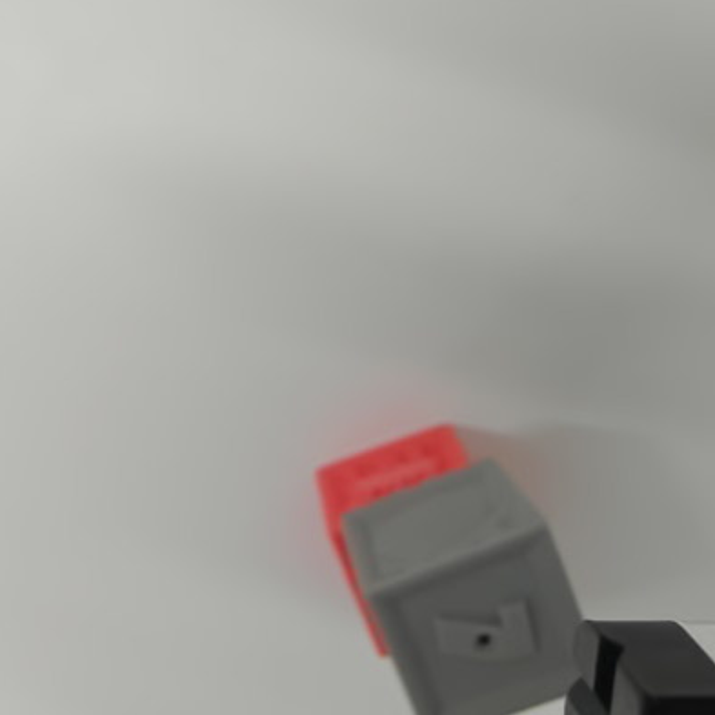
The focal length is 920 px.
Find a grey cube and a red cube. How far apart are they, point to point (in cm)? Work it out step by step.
Grey cube: at (461, 595), depth ~ 25.9 cm
Red cube: at (382, 477), depth ~ 33.5 cm
Gap in the image plane ~ 2.8 cm
Depth gap = 33.5 - 25.9 = 7.6 cm
Straight-line distance = sqrt(gap in the image plane**2 + depth gap**2) = sqrt(2.8**2 + 7.6**2) = 8.1 cm
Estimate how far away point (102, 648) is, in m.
0.389
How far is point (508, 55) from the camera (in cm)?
31.3
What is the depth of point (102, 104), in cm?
32.0
